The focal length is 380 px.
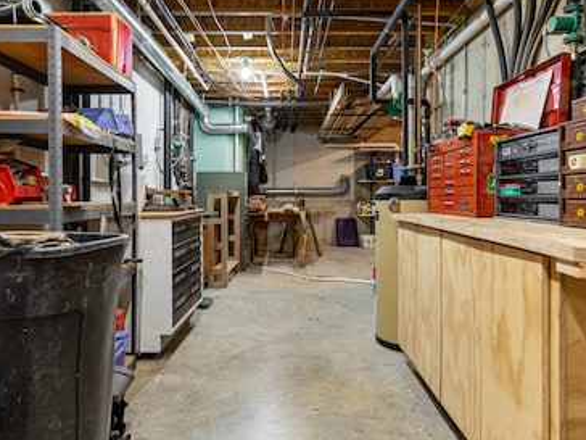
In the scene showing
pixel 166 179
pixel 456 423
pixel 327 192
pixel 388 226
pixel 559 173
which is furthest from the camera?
pixel 327 192

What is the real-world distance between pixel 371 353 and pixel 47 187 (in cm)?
205

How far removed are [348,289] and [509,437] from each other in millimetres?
3154

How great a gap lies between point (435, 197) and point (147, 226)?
1.86 m

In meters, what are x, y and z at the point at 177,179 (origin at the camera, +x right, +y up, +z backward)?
(-1.50, 0.55, -4.99)

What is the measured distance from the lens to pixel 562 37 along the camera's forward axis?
1844 millimetres

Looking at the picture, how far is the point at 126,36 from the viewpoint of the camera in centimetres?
212

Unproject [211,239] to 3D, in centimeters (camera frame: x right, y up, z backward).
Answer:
(-96, -20, -457)

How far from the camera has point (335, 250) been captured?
729 centimetres

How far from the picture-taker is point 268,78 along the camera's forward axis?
524 centimetres

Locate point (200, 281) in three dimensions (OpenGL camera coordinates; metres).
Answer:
(-0.79, -0.50, -3.33)

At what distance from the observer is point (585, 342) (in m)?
0.98

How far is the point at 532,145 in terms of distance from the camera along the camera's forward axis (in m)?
1.48

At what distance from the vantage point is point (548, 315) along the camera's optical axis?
1006 mm

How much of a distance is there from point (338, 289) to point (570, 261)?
3516 millimetres

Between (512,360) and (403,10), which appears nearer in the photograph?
(512,360)

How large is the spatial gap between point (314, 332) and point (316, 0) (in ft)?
8.80

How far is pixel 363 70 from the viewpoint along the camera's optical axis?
475cm

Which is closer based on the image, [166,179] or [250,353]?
[250,353]

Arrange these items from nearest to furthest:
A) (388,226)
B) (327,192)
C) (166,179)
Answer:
(388,226) → (166,179) → (327,192)

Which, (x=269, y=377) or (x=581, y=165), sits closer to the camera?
(x=581, y=165)

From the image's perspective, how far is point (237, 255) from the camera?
530 centimetres

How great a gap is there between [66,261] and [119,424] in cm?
96
